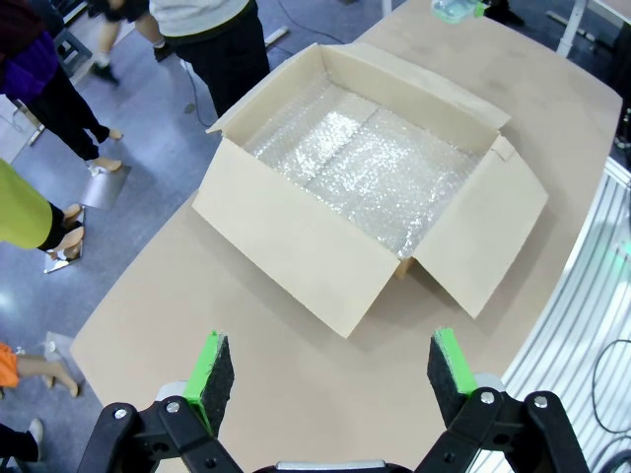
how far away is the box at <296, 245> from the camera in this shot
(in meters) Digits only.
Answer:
0.48
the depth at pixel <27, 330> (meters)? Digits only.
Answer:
1.64
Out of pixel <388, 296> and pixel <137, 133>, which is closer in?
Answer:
pixel <388, 296>
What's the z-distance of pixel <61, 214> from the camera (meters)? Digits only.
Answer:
1.64
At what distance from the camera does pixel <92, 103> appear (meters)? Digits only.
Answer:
2.29
